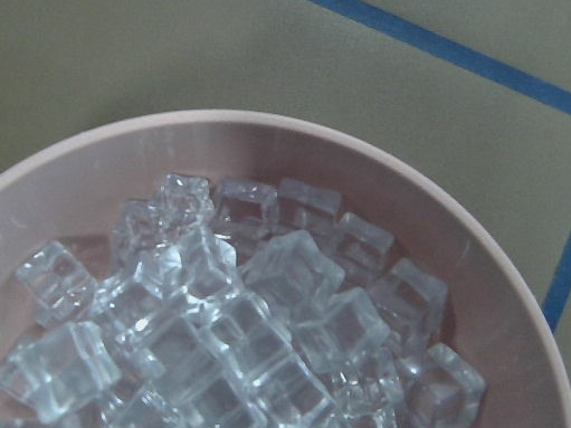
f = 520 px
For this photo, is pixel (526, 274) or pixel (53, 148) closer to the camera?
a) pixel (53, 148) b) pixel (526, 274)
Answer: a) pixel (53, 148)
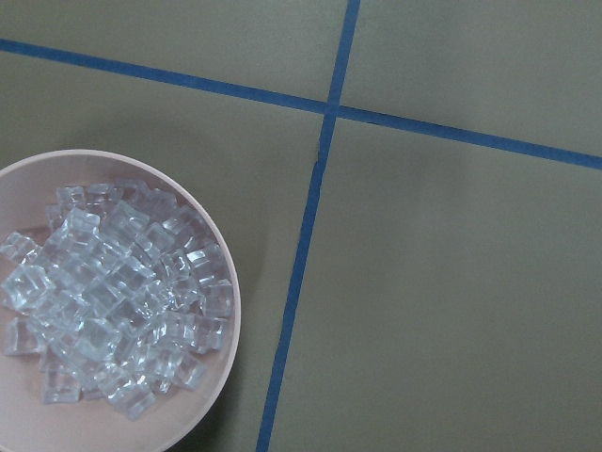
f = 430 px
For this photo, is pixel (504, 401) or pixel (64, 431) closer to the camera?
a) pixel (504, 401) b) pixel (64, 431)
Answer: b) pixel (64, 431)
